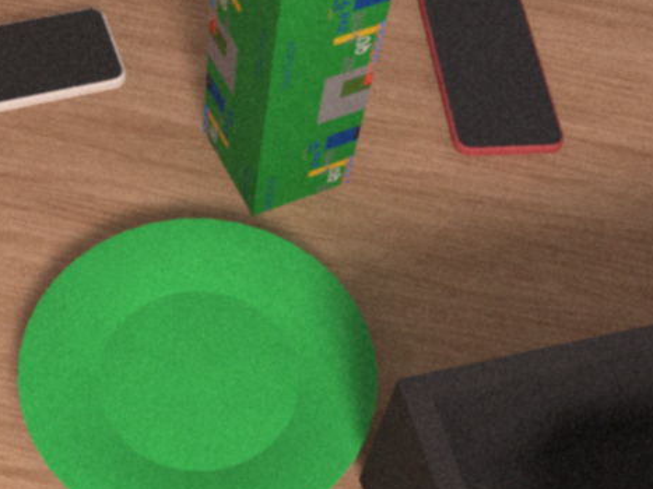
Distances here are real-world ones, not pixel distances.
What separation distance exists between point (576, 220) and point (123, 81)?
0.31m

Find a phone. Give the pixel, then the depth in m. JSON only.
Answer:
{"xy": [6, 66], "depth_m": 0.759}

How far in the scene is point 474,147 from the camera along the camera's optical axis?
2.527 feet

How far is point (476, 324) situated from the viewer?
70.6cm

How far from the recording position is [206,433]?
2.100 feet

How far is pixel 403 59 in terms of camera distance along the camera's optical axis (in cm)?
81.6

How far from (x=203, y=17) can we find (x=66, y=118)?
12.8 centimetres

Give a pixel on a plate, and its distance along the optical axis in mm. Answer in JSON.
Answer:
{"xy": [197, 379], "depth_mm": 658}

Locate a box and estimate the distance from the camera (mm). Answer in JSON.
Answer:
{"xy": [294, 53], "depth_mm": 614}

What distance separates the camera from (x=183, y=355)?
66.5 cm

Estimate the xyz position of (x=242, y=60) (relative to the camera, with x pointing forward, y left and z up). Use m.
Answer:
(0.650, 0.046, 0.102)

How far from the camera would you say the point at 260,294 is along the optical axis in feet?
2.26

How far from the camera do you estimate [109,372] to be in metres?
0.65

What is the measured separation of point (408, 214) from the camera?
0.74m

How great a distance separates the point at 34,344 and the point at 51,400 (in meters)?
0.04

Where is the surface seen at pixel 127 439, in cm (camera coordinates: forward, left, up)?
(63.2, 10.7, -10.6)
